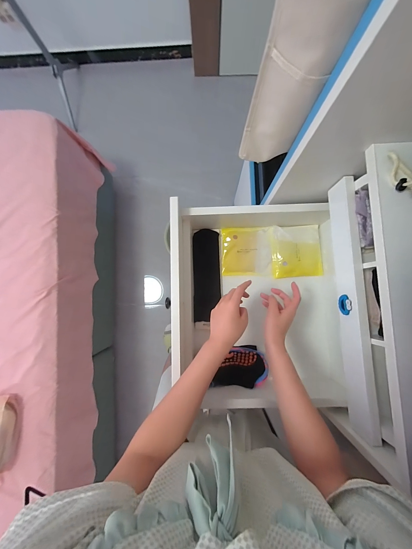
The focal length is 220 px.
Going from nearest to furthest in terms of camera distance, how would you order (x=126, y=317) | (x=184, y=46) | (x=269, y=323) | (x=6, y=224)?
(x=269, y=323)
(x=6, y=224)
(x=126, y=317)
(x=184, y=46)

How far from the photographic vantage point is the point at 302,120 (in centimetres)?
33.4

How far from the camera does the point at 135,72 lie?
4.998 feet

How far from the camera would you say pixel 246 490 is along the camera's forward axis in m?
0.266

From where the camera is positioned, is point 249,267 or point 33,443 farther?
point 33,443

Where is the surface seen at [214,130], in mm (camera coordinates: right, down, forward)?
(64, -1156, 1773)

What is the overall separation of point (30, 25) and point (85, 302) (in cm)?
137.0

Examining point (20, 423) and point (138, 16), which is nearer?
point (20, 423)

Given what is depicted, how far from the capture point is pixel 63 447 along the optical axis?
0.776 meters

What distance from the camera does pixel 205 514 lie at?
213 millimetres

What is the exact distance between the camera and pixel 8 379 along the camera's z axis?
777 mm

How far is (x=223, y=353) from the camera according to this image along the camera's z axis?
400 mm

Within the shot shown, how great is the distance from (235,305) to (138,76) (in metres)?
1.896

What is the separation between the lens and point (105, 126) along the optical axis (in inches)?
62.59

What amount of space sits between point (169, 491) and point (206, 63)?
1884 mm

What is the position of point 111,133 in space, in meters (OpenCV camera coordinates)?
(-0.697, -1.041, 1.634)

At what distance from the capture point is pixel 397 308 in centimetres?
30.3

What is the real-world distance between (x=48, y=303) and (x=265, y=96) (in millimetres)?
877

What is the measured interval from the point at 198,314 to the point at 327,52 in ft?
1.749

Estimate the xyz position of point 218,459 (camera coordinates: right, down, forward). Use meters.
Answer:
(0.015, 0.221, 0.264)

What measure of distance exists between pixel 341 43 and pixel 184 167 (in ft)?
6.055

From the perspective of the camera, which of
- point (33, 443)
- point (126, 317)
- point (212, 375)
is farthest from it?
point (126, 317)

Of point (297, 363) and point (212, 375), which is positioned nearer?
point (212, 375)
